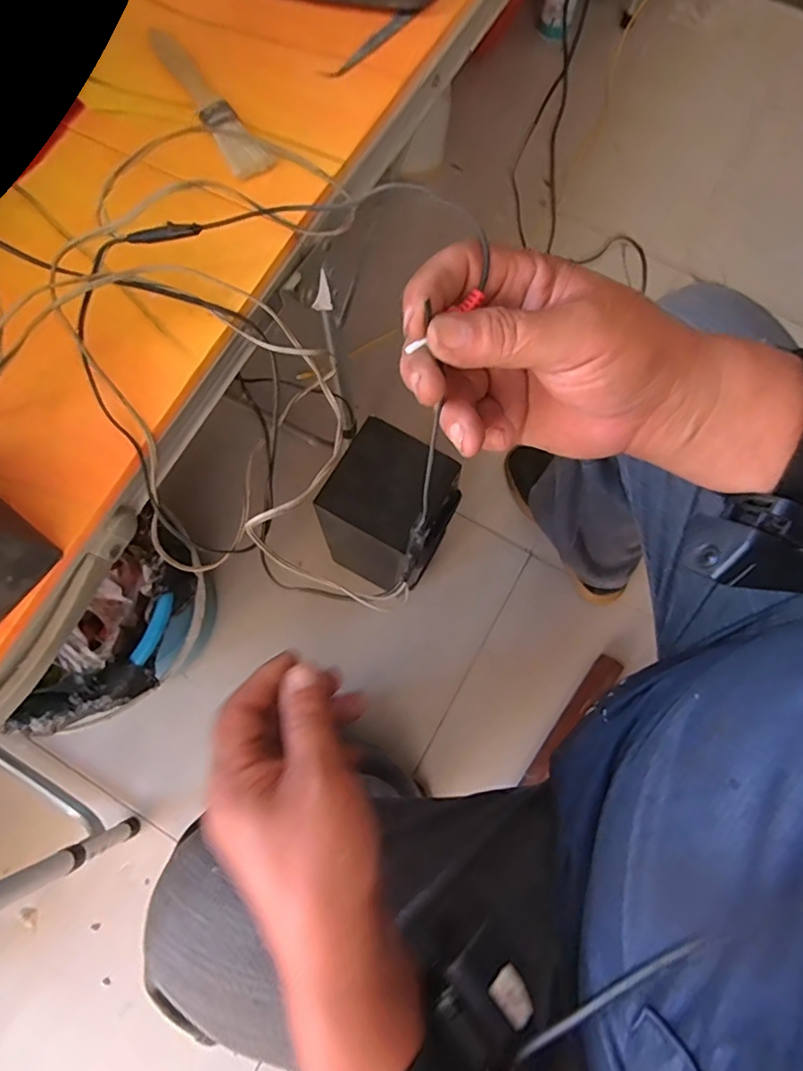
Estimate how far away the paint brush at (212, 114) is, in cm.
36.8
